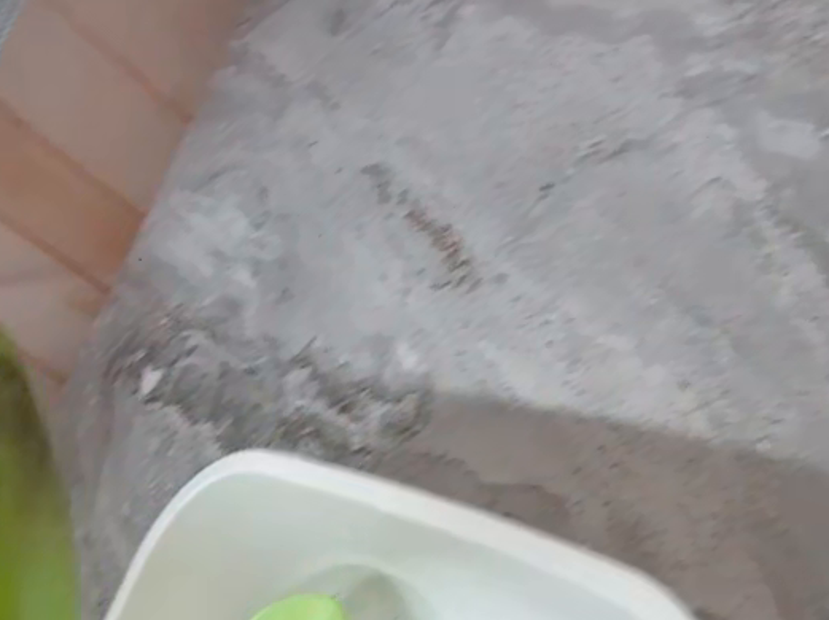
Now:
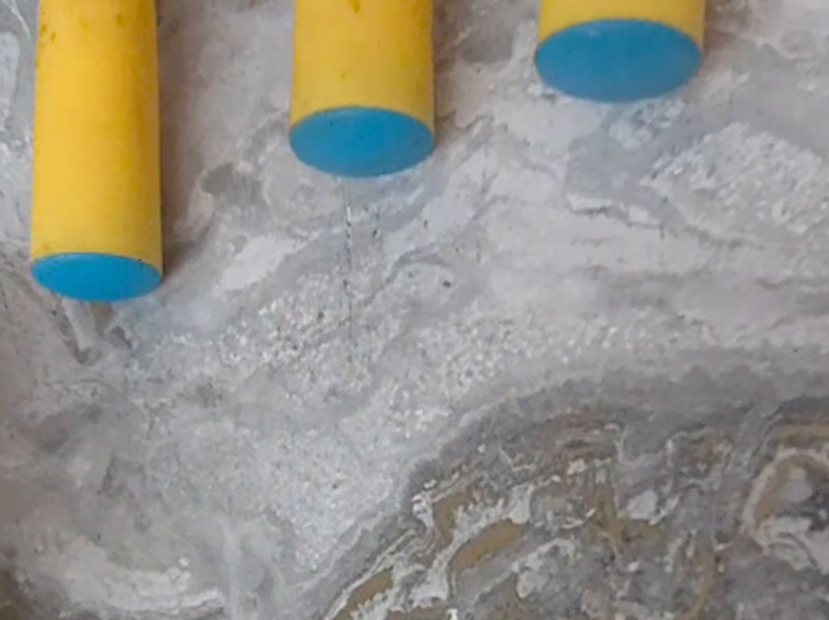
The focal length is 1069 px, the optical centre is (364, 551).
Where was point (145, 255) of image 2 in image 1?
out of view
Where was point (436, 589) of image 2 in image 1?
out of view
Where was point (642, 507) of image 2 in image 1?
out of view
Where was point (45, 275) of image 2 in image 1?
out of view
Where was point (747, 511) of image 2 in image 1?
out of view
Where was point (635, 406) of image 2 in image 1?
out of view
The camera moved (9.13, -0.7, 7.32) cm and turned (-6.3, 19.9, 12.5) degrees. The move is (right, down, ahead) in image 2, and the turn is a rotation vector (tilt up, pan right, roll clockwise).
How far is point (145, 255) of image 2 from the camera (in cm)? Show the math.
In image 1: out of view, so can't triangulate
Estimated depth ≈ 20.4 cm
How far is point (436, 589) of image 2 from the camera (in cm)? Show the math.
In image 1: out of view, so can't triangulate
Estimated depth ≈ 18.1 cm
